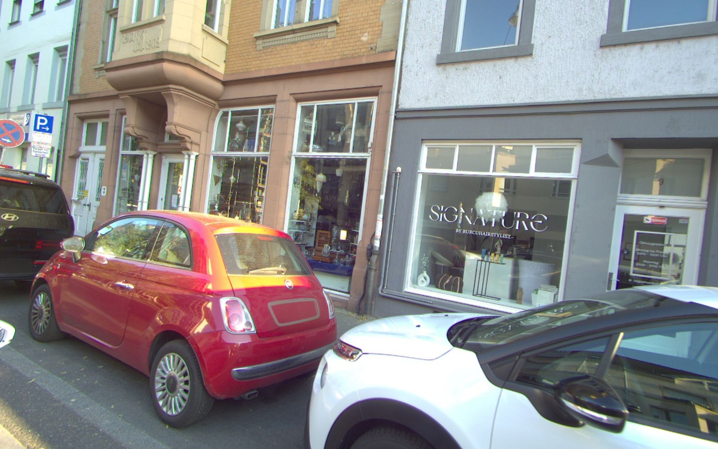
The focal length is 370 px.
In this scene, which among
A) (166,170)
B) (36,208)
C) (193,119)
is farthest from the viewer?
(166,170)

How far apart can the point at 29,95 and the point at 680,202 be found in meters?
20.2

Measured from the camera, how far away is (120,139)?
10.9 metres

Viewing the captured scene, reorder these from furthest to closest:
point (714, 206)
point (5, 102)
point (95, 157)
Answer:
point (5, 102) > point (95, 157) > point (714, 206)

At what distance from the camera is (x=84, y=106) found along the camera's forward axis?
38.6ft

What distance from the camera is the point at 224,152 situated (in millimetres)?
8810

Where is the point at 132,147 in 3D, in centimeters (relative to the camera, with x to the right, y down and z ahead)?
(-685, -251, 1107)

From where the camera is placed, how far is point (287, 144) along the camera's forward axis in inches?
305

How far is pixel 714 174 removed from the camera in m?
4.78

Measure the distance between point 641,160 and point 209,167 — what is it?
8611 mm

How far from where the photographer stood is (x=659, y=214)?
5.16 metres

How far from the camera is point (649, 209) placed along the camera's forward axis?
5231 millimetres

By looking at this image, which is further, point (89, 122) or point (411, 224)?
point (89, 122)

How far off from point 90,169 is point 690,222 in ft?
49.0

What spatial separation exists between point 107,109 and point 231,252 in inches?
441

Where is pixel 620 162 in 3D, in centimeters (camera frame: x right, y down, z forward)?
(352, -94, 499)

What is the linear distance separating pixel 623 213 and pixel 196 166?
856 cm

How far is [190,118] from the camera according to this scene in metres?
8.50

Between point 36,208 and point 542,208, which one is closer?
point 36,208

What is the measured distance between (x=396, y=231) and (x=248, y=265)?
3466mm

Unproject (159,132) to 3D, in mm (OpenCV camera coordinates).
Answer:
(-5192, -2529, 9537)

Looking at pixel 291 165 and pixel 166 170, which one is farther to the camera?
pixel 166 170

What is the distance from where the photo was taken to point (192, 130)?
8.59m
